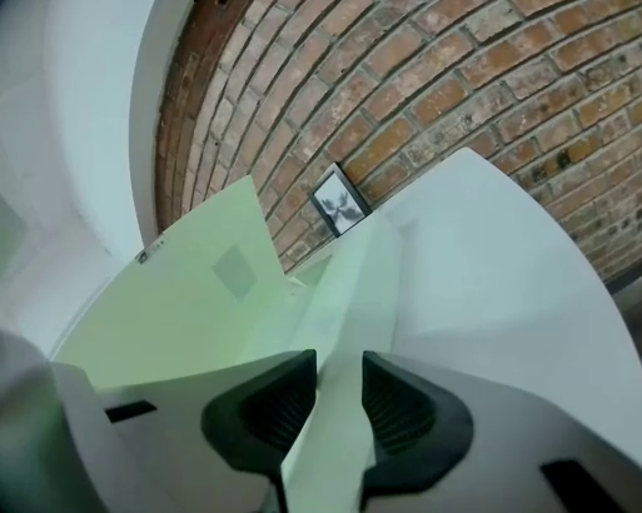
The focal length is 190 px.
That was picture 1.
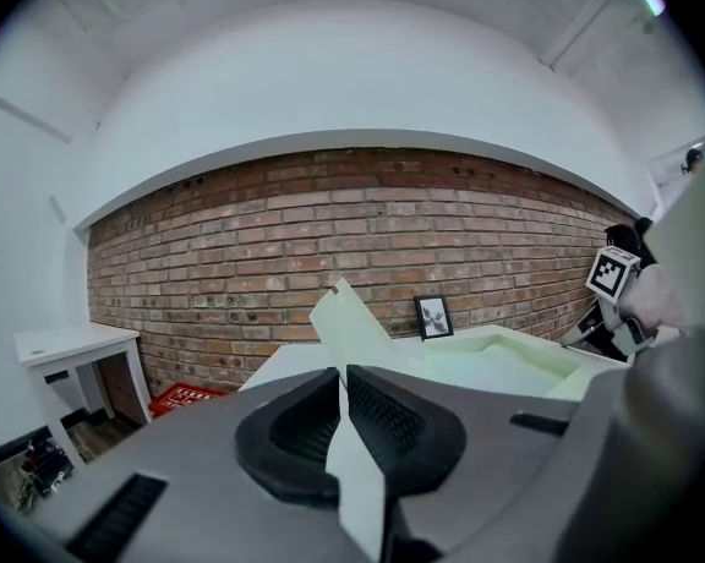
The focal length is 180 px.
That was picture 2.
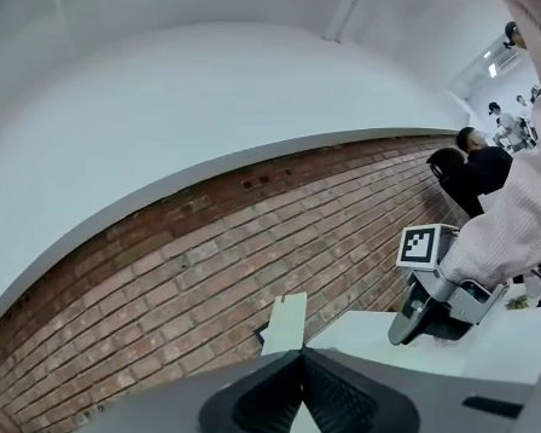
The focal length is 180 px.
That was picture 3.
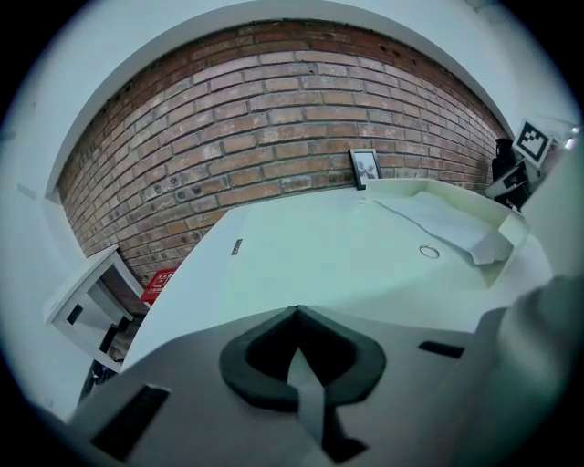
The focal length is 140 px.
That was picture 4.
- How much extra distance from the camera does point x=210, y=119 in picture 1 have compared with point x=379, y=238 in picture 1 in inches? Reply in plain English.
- Point x=210, y=119 in picture 1 sits 8.8 inches further back.
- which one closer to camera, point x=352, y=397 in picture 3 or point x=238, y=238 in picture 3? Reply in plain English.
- Point x=352, y=397 in picture 3, by the look of it.
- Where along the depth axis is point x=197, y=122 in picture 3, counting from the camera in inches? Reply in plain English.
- Depth: 25.8 inches.
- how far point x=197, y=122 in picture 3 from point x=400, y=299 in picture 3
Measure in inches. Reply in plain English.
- Looks like 43.8 inches.
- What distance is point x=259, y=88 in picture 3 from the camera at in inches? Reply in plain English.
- Somewhere near 31.8 inches.
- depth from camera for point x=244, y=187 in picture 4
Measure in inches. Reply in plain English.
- It's about 18.0 inches away.
